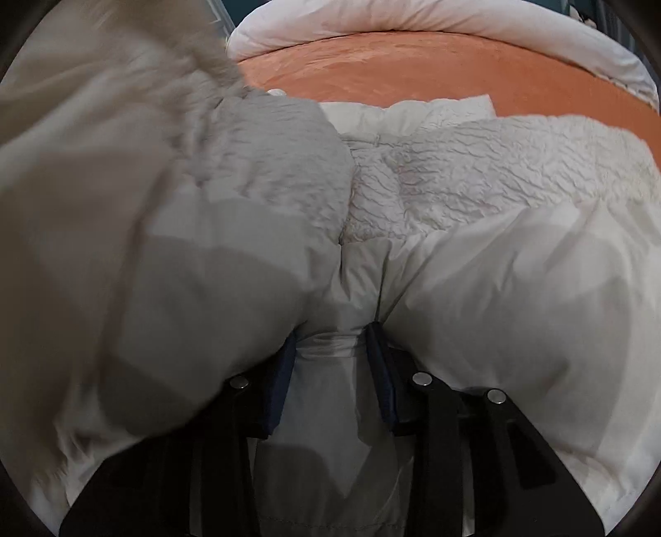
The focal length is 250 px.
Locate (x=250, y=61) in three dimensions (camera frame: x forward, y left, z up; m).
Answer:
(0.631, 0.275, 0.715)

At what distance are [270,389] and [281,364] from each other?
0.045 feet

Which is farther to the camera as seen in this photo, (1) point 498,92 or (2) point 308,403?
(1) point 498,92

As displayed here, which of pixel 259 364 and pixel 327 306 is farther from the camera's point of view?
pixel 327 306

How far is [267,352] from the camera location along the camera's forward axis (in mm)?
85

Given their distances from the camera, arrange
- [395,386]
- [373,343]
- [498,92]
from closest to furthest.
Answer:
[395,386], [373,343], [498,92]

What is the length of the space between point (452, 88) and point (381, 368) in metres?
0.350

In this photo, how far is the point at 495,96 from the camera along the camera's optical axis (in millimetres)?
219

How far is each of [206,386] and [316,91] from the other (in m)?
0.399

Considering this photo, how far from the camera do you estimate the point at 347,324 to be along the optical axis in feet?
0.342

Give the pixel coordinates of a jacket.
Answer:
[124,215]

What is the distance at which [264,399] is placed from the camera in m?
0.067

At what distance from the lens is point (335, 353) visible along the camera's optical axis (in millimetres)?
102

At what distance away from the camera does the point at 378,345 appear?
0.094 m

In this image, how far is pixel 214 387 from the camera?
0.064 metres

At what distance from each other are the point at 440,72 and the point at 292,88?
24.7 cm

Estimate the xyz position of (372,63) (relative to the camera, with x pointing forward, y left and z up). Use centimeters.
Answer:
(34.1, -7.5, 36.7)

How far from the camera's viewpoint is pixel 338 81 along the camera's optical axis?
322 millimetres
